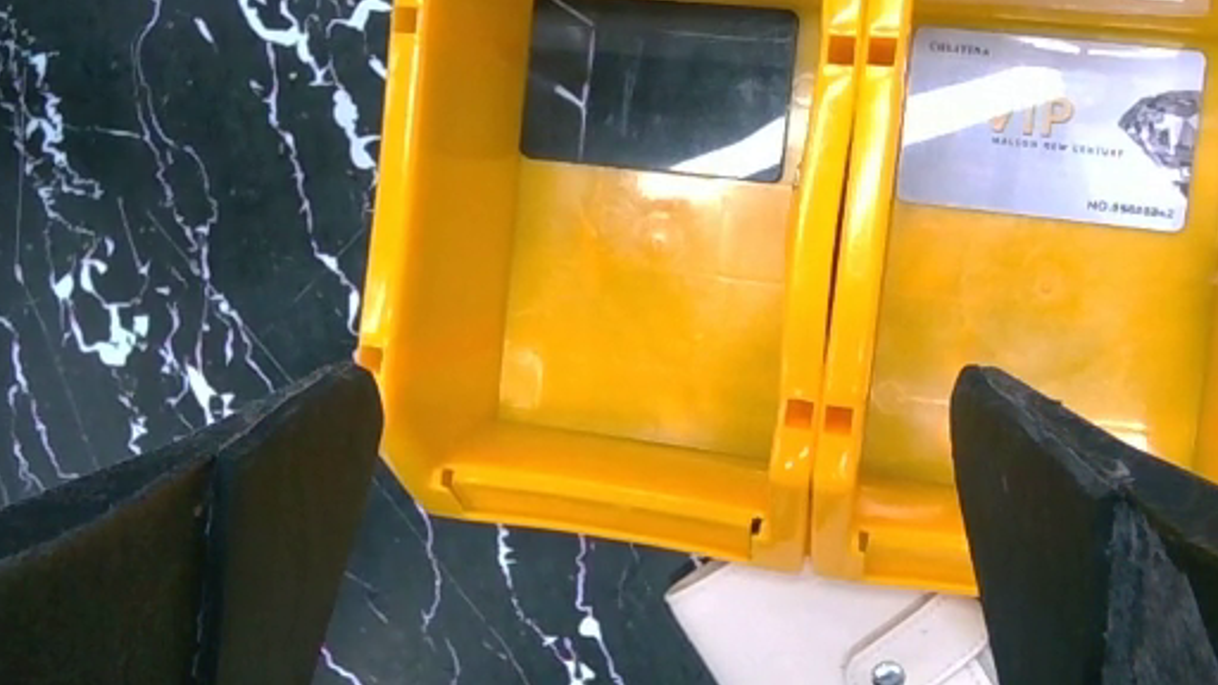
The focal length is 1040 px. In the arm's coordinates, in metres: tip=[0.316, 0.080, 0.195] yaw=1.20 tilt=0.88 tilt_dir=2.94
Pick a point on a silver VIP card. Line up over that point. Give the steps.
Silver VIP card: at (1047, 120)
Going straight down, the gripper lands at: (793, 316)
Error right in the image ≈ 0.078 m
Error up in the image ≈ 0.059 m
Image right, in the arm's axes = (cos(yaw), sin(yaw)) = (cos(1.20), sin(1.20)) = (0.362, 0.932)
Image up, in the arm's axes = (-sin(yaw), cos(yaw)) = (-0.932, 0.362)
Move = error right × image right + error up × image up = 0.078 × (0.362, 0.932) + 0.059 × (-0.932, 0.362) = (-0.027, 0.094) m
New position = tip + move = (0.316, 0.080) + (-0.027, 0.094) = (0.289, 0.174) m
Length of the move = √((-0.027)² + 0.094²) = 0.098 m
Lined up before moving (within 0.02 m)? 0.098 ≥ 0.02, so no
